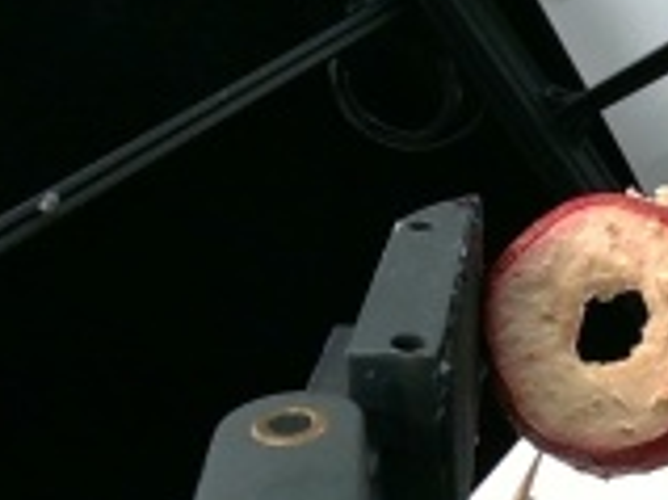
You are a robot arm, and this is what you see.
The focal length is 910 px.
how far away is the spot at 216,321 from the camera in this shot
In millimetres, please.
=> 1350 mm.
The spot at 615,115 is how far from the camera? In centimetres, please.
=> 173.8 cm.
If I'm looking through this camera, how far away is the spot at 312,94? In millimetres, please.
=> 1472 mm.
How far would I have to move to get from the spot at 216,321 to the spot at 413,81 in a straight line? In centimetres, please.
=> 52.2 cm.
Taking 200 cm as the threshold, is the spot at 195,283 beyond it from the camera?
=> Nope.
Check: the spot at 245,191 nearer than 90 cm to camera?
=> Nope.
